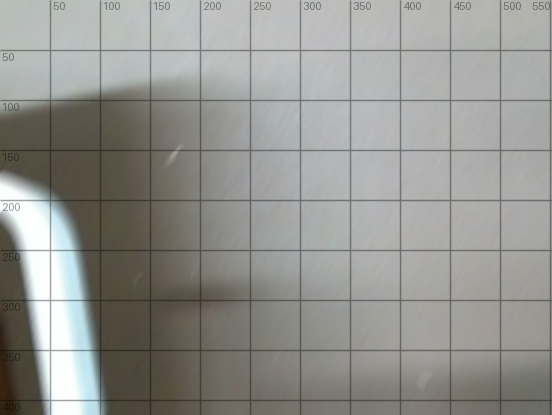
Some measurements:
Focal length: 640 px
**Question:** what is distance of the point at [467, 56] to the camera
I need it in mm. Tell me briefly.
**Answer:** I'd estimate 265 mm.

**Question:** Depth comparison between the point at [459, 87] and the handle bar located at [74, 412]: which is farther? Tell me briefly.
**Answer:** My answer is the point at [459, 87].

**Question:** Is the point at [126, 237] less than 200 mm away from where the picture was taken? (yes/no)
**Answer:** No.

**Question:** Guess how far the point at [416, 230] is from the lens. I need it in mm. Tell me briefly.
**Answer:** I'd estimate 264 mm.

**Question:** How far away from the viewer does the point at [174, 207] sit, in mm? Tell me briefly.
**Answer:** Estimated at 285 mm.

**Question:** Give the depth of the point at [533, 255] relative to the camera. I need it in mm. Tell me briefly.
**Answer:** The point at [533, 255] sits about 255 mm away.

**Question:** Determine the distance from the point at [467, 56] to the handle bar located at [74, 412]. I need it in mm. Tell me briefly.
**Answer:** Roughly 209 mm.

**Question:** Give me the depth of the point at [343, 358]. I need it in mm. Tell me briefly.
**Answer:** Depth: 268 mm.

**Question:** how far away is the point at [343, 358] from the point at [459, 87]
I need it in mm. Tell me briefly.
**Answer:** Around 123 mm, point to point.

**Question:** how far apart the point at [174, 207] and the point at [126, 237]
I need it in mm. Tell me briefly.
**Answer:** Around 25 mm, point to point.

